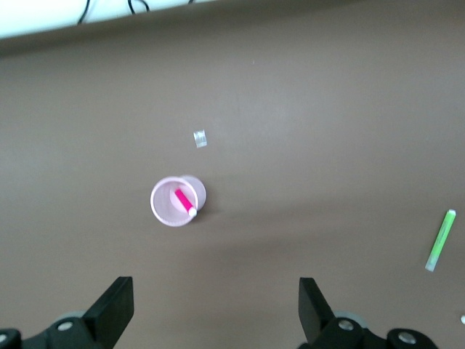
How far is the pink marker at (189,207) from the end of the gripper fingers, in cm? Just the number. 37.5
